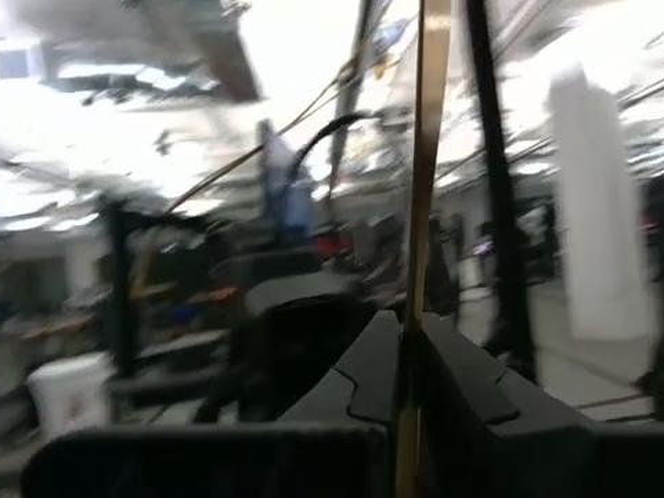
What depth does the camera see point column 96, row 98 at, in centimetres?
371.1
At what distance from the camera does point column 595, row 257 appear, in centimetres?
369.4
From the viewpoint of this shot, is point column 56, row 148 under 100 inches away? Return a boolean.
False
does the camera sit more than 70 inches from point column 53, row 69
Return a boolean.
True
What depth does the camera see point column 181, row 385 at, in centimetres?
96.4
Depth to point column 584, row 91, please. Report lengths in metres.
3.603
